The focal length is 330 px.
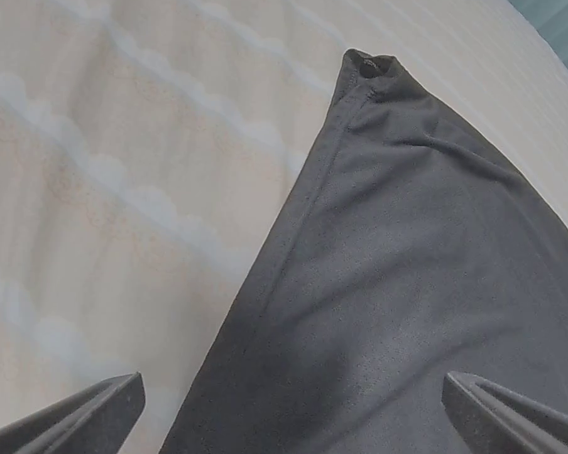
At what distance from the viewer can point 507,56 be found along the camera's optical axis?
0.50 m

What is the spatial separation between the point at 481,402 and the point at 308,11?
1.025 ft

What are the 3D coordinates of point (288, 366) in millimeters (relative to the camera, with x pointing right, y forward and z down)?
(2, 153, 68)

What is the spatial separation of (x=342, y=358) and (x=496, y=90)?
44.7 centimetres

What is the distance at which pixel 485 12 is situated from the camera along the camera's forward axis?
0.57 metres

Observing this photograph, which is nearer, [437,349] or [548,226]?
[437,349]

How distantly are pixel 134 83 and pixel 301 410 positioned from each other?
7.91 inches

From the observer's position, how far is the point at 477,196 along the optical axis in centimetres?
26.9

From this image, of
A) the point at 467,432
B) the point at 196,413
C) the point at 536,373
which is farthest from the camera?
the point at 536,373

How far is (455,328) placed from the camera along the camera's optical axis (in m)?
0.21

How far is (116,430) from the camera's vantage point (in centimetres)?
7.7

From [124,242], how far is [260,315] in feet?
0.24

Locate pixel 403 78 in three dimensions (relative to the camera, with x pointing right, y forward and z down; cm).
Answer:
(9.7, 24.1, -12.0)

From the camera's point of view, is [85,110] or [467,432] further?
[85,110]

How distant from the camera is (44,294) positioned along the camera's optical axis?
0.399 feet

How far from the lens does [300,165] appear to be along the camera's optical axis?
0.659ft

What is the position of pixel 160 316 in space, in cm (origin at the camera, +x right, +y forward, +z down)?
(-5.7, 14.2, 4.1)

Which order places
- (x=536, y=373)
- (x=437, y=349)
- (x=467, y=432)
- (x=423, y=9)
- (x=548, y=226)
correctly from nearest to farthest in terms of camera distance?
(x=467, y=432), (x=437, y=349), (x=536, y=373), (x=548, y=226), (x=423, y=9)

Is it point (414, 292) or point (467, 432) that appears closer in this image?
point (467, 432)

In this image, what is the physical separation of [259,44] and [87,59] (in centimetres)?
12.1

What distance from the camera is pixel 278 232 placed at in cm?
17.7

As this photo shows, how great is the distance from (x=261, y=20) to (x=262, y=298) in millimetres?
214

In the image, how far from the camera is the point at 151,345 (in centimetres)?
13.6
